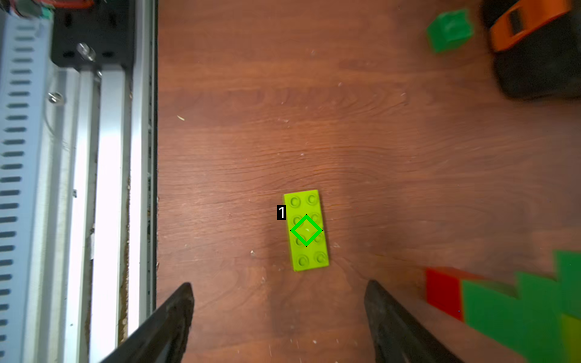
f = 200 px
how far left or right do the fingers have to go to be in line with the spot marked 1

Probably 23 mm to the right.

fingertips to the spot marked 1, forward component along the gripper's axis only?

90 mm from the fingertips.

